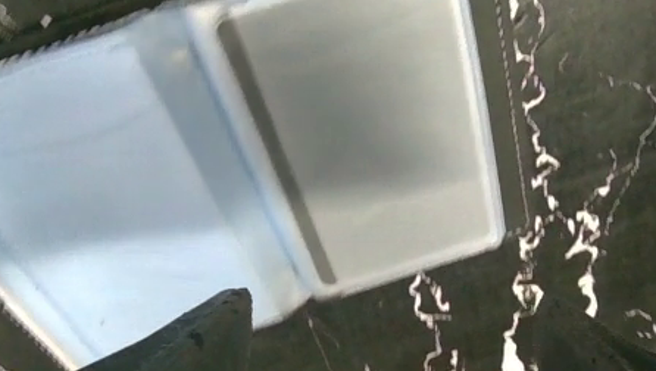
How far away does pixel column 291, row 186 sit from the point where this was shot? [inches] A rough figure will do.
7 inches.
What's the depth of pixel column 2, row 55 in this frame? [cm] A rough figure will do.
15 centimeters.
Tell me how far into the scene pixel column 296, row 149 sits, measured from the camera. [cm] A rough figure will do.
17 centimeters.
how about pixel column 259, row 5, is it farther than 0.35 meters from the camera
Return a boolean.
False
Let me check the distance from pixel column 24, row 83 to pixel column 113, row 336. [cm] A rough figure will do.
8 centimeters.
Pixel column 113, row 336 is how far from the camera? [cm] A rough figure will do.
19 centimeters.
